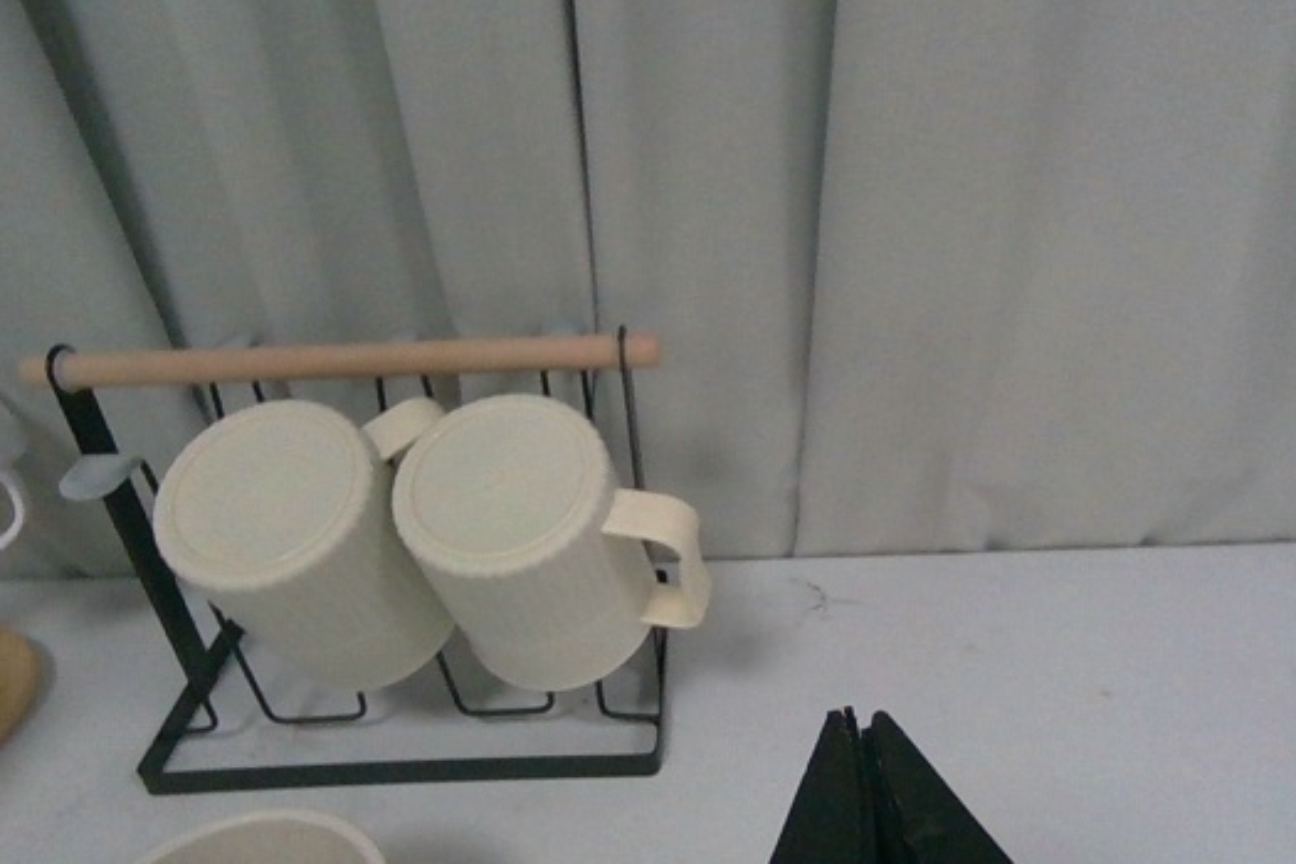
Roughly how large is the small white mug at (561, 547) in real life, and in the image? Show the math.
True span ≈ 11.7 cm
Endpoints: (471, 406), (631, 655)
Apparent span = √((631 − 471)² + (655 − 406)²) = 296 px
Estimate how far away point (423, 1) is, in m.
0.349
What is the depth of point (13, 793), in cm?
43.4
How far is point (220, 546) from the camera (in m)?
0.325
